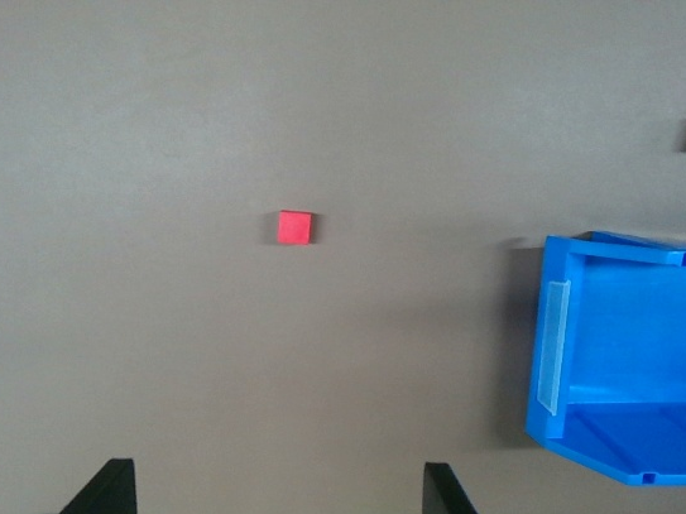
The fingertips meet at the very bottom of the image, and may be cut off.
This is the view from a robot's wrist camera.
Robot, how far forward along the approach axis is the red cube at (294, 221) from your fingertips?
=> Around 40.5 centimetres
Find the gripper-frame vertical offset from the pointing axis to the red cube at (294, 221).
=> 12.6 centimetres up
